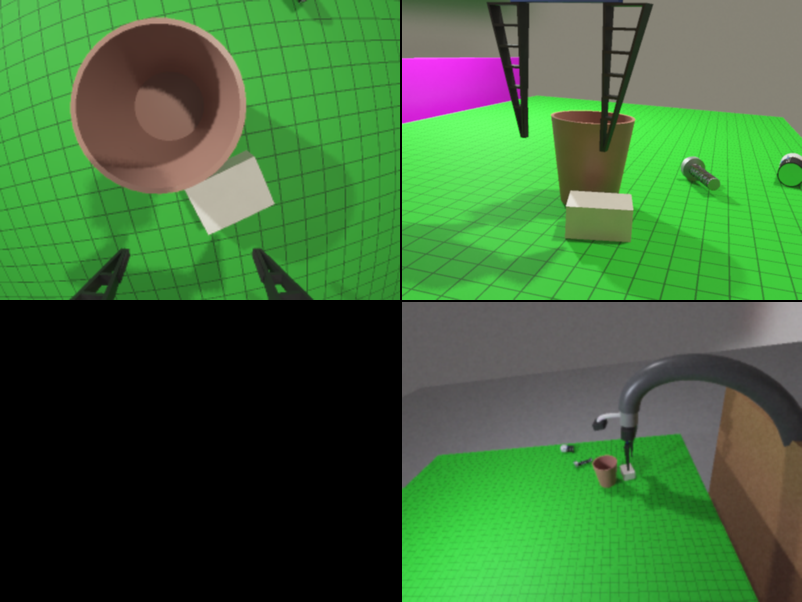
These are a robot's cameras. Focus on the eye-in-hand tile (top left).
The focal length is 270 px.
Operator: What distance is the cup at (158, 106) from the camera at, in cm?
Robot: It's about 21.4 cm away.
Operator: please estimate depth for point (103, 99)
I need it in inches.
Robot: I'd say 6.2 in.
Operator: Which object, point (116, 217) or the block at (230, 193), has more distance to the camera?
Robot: Point (116, 217) is the more distant one.
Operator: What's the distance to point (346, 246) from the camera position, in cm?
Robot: 24.6 cm.
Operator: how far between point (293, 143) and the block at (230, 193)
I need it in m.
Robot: roughly 0.075 m
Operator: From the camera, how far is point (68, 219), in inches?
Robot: It's 9.1 in away.
